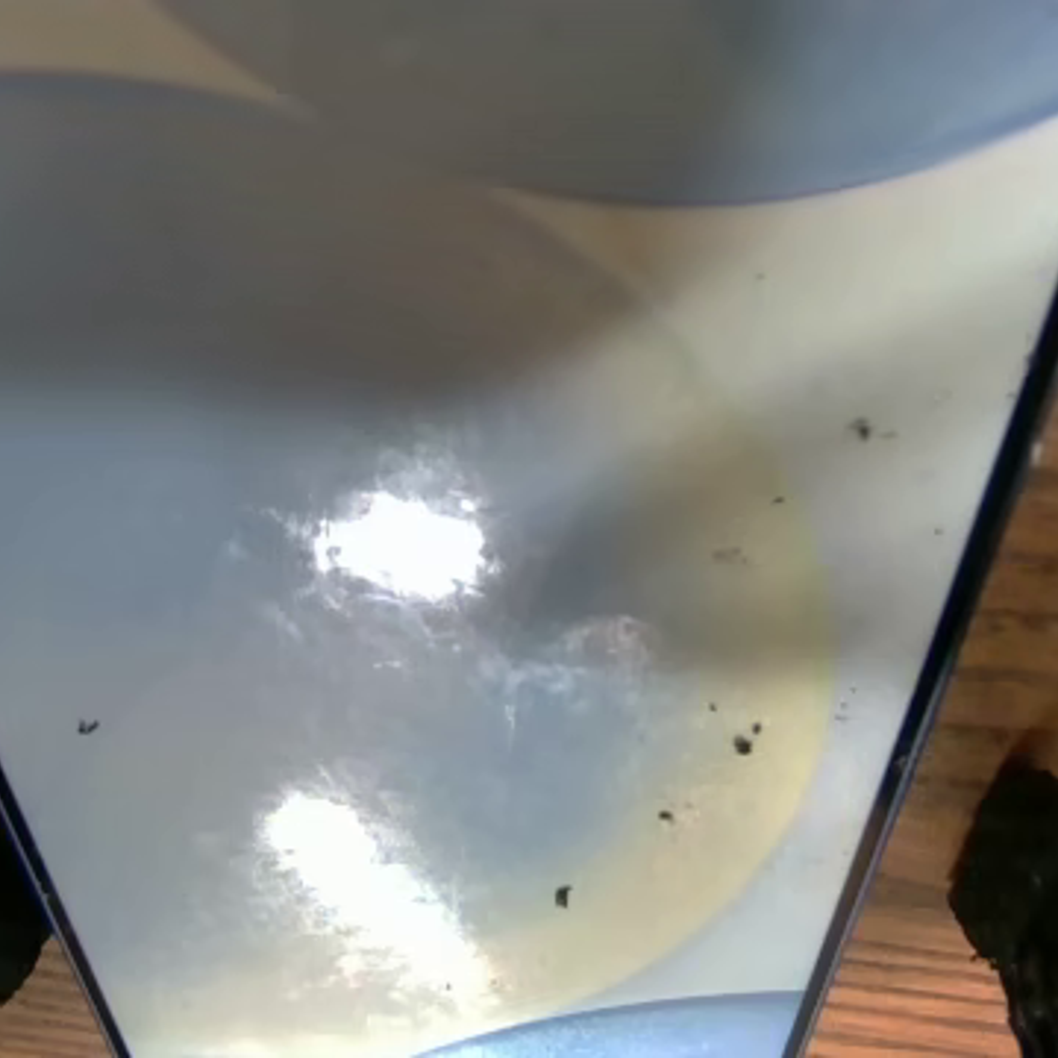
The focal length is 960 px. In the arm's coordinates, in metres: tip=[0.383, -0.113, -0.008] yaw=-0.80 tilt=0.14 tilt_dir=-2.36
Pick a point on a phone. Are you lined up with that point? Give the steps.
Phone: pixel (436, 357)
Where the gripper would land: (457, 868)
Offset right in the picture ≈ -0.002 m
Offset up in the picture ≈ 0.054 m
Picture right, in the arm's axes = (cos(yaw), sin(yaw)) = (cos(-0.80), sin(-0.80)) = (0.697, -0.717)
Picture up, in the arm's axes = (-sin(yaw), cos(yaw)) = (0.717, 0.697)
Move = offset right * picture right + offset up * picture up = -0.002 * (0.697, -0.717) + 0.054 * (0.717, 0.697) = (0.037, 0.039) m
Target = tip + move = (0.383, -0.113) + (0.037, 0.039) = (0.420, -0.074) m
Length of the move = sqrt(0.037^2 + 0.039^2) = 0.054 m
Lined up (within 0.02 m)? 0.054 >= 0.02, so no
